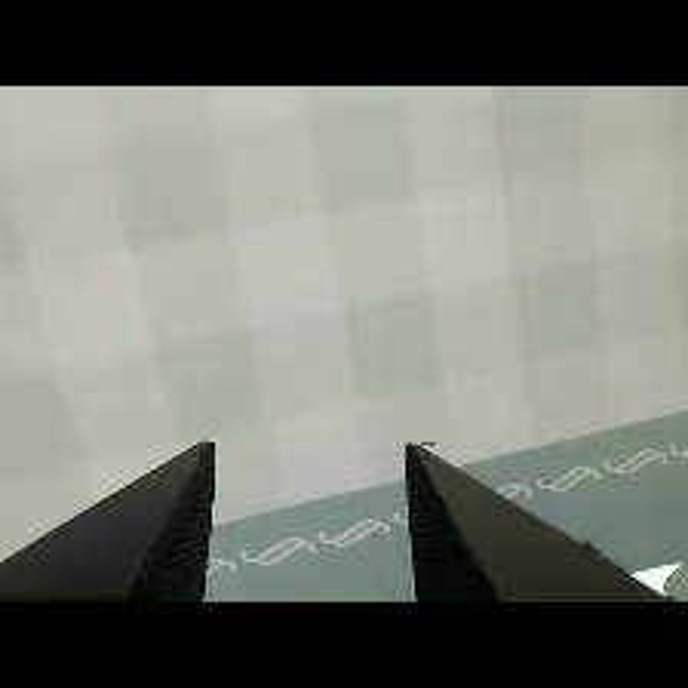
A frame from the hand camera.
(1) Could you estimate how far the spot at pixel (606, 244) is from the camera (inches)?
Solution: ~12.9 inches
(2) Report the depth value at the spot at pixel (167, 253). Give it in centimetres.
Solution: ~29.0 centimetres
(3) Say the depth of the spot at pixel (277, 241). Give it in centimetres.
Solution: ~29.9 centimetres
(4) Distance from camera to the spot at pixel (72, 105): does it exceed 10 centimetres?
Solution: Yes
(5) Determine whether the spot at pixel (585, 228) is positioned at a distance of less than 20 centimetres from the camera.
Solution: No
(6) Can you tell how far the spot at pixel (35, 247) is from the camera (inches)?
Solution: ~11.0 inches
